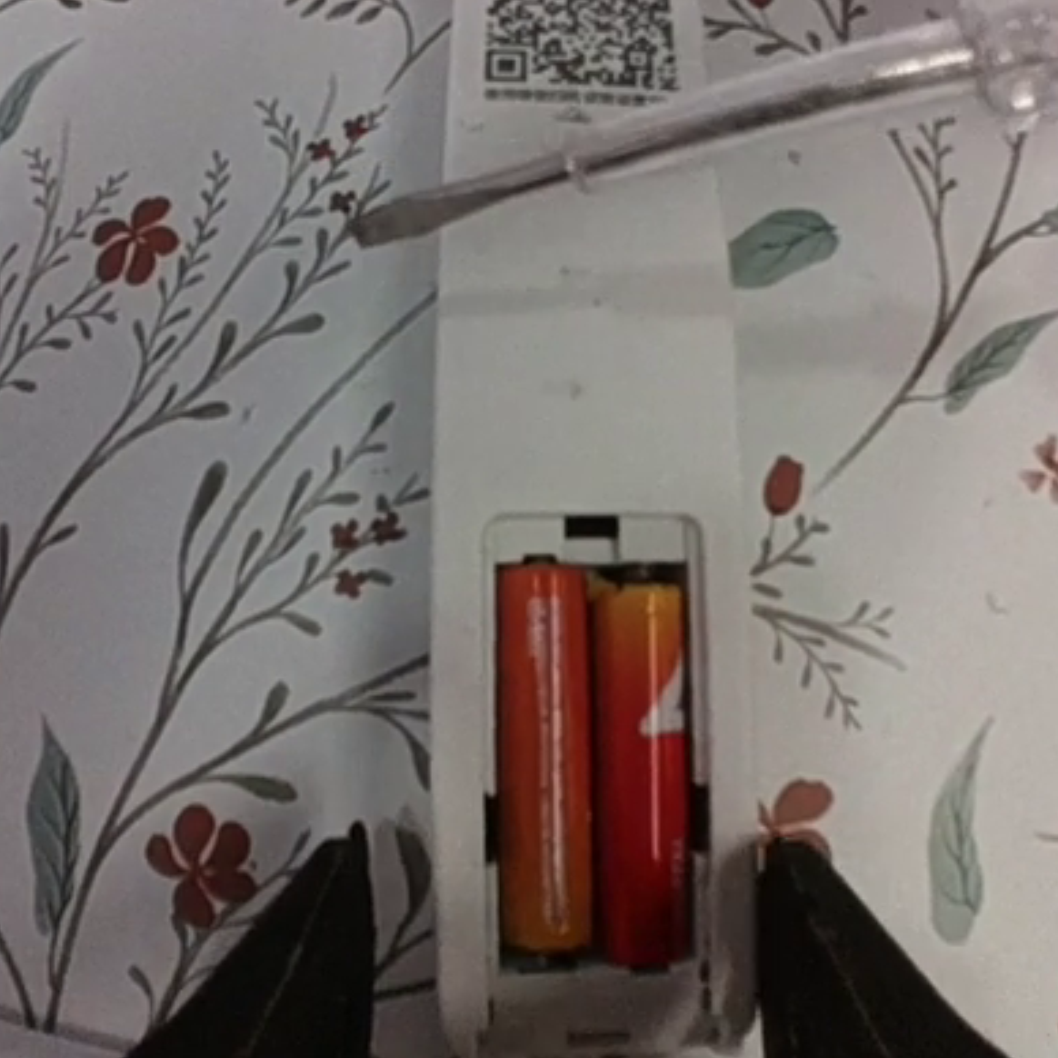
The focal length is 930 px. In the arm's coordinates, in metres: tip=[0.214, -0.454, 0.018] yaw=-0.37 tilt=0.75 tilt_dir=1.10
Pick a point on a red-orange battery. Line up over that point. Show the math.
Red-orange battery: pixel (639, 614)
Where the gripper would land: (566, 882)
Gap right in the picture ≈ 0.008 m
Gap up in the picture ≈ 0.030 m
Picture right, in the arm's axes = (cos(yaw), sin(yaw)) = (cos(-0.37), sin(-0.37)) = (0.932, -0.362)
Picture up, in the arm's axes = (-sin(yaw), cos(yaw)) = (0.362, 0.932)
Move = gap right * picture right + gap up * picture up = 0.008 * (0.932, -0.362) + 0.030 * (0.362, 0.932) = (0.018, 0.025) m
New position = tip + move = (0.214, -0.454) + (0.018, 0.025) = (0.232, -0.429) m
Distance to move = sqrt(0.018^2 + 0.025^2) = 0.031 m
Lined up already (within 0.02 m)? 0.031 >= 0.02, so no
